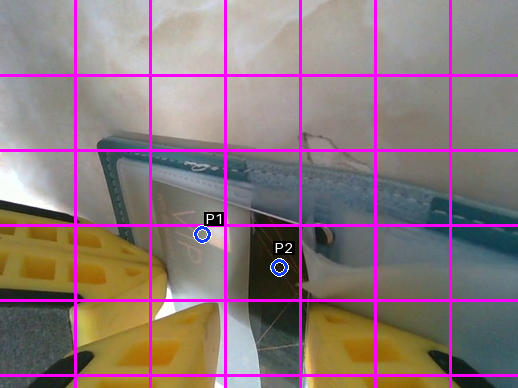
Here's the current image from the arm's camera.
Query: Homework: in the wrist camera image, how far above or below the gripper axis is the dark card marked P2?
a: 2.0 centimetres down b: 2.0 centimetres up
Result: b: 2.0 centimetres up
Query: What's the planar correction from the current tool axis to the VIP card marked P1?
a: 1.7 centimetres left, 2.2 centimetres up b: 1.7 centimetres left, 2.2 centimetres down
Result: a: 1.7 centimetres left, 2.2 centimetres up
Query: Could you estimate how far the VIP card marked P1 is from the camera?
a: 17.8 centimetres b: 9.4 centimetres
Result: b: 9.4 centimetres
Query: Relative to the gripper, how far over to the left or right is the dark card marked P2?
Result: 0.5 centimetres right.
